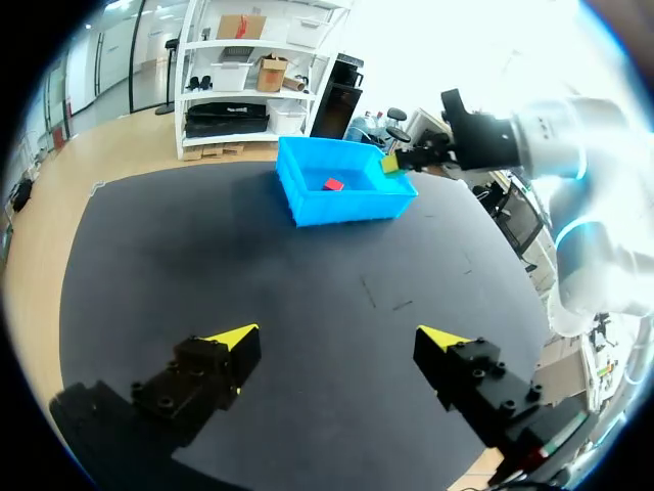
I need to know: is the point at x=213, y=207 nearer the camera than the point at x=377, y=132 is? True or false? True.
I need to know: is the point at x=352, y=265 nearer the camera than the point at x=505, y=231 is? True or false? True.
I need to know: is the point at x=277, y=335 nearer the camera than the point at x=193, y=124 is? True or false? True.
